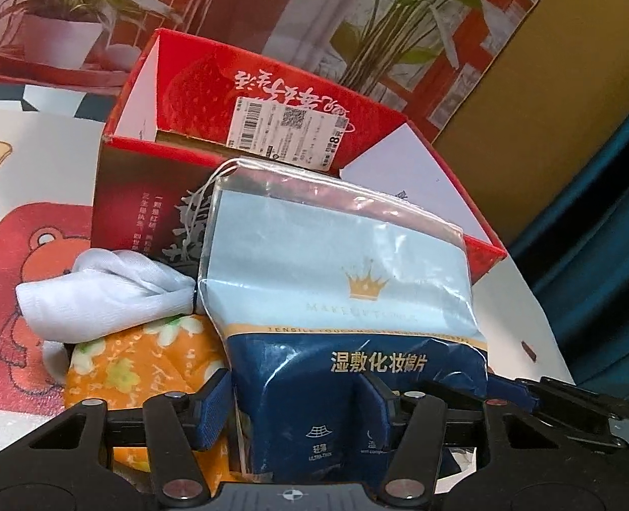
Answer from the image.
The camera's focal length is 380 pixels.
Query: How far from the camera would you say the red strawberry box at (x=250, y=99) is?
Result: 372 millimetres
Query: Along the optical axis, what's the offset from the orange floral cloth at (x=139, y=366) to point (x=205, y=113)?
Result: 206 millimetres
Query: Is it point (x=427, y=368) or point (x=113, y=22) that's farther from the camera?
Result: Point (x=113, y=22)
